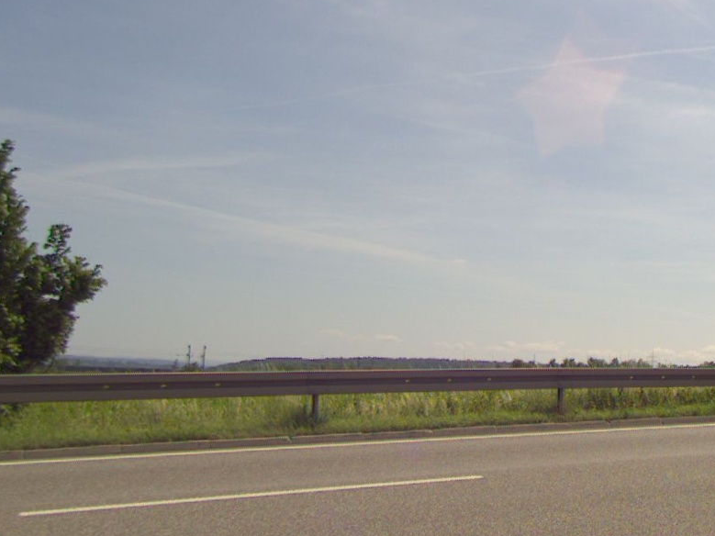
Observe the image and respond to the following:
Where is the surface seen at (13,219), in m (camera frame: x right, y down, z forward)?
(-4.76, -0.63, 13.58)

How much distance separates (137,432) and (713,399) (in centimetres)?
954

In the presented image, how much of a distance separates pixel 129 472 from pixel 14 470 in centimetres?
120

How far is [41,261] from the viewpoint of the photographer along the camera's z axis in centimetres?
1406

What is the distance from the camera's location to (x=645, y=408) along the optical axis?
546 inches

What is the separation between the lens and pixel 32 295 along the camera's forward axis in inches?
531

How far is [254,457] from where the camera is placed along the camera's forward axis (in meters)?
10.0

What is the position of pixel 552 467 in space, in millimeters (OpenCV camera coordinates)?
(1962, 1932, 8851)

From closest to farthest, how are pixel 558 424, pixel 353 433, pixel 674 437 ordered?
pixel 674 437 → pixel 353 433 → pixel 558 424

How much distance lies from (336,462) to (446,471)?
1.41m

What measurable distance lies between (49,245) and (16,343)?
162cm

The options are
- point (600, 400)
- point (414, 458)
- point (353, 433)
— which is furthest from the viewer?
point (600, 400)

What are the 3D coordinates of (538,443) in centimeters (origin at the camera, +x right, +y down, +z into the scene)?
(218, 203, 1060)

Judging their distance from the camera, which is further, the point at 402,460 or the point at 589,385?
the point at 589,385

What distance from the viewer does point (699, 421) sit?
1314cm

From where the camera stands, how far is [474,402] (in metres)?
15.4

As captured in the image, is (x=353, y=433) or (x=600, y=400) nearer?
(x=353, y=433)

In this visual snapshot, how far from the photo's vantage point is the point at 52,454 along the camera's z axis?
10.2 meters

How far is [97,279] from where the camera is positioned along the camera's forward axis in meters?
14.5

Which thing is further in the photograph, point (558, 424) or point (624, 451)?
point (558, 424)

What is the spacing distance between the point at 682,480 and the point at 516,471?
5.13 feet

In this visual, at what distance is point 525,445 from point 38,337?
715cm

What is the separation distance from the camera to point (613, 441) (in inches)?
419
